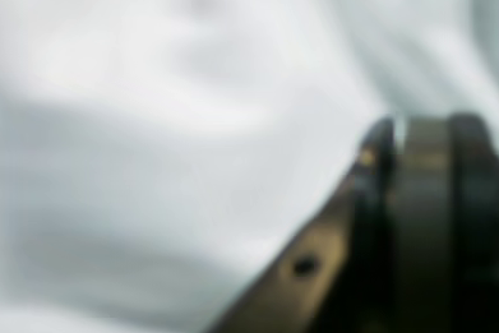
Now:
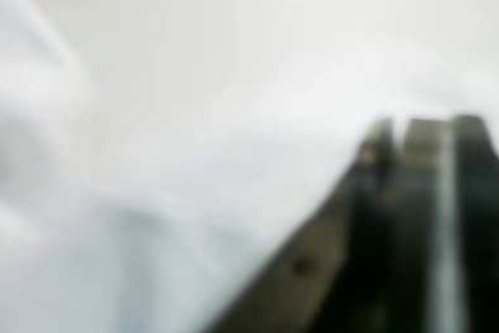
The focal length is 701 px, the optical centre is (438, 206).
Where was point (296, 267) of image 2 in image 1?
on the gripper
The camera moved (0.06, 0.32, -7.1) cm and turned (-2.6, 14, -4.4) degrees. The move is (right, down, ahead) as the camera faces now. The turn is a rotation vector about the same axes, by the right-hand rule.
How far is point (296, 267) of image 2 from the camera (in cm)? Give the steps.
Match in image 1: it moves with the camera, so can't triangulate
Estimated depth ≈ 8.5 cm
